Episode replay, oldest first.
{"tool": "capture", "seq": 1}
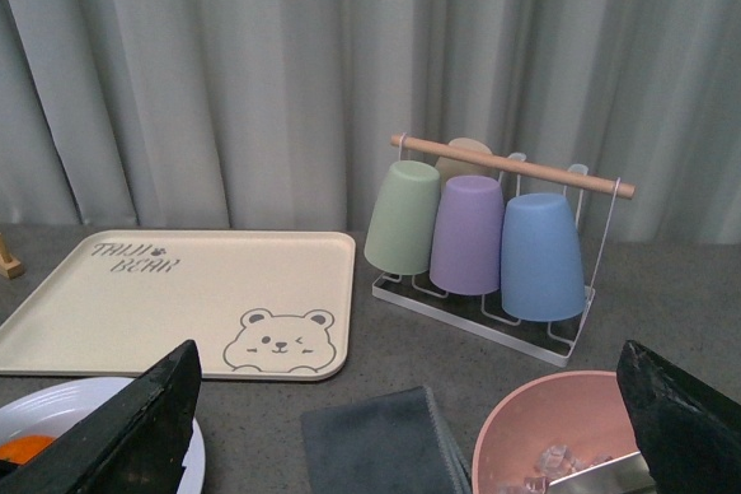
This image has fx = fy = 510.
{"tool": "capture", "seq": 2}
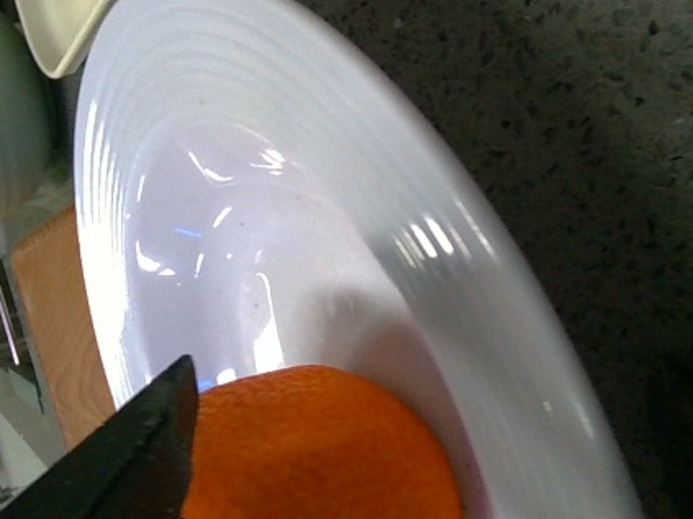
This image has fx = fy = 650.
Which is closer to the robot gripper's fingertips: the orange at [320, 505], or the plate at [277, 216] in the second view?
The orange
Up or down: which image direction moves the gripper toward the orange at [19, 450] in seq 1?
Down
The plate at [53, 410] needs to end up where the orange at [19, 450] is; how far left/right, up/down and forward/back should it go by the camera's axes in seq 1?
Left by 1 cm, then down by 2 cm, then back by 3 cm
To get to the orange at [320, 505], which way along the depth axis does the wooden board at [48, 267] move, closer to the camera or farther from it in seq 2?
Closer
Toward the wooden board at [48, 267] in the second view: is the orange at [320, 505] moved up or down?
Up
